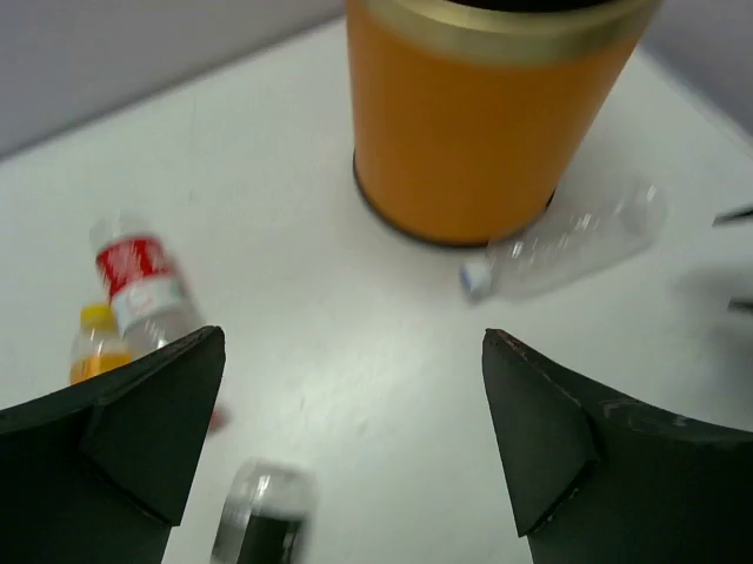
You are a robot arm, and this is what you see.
Is the x-value of the dark bottle at column 265, row 517 larger than that of the yellow-orange bottle at column 94, row 347 in the image?
A) no
B) yes

B) yes

If the image were wrongly displayed as its mirror image, which way would one look from the yellow-orange bottle at column 94, row 347 to find the dark bottle at column 265, row 517, right or left?
A) right
B) left

B) left

If the red-labelled bottle at column 141, row 282 swapped spots with whatever lies at the centre of the frame, would the red-labelled bottle at column 141, row 282 head left or right?
A) left
B) right

B) right

